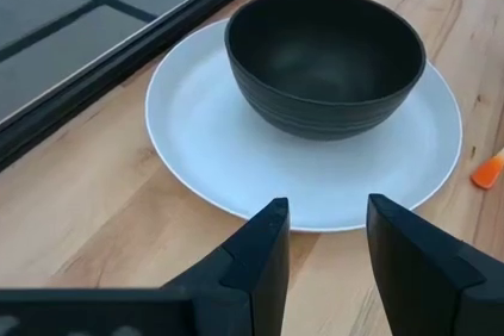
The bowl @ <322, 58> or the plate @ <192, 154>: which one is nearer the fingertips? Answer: The plate
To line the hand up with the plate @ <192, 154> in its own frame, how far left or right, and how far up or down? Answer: 3.4 inches left and 2.0 inches down
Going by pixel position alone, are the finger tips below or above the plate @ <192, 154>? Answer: Below
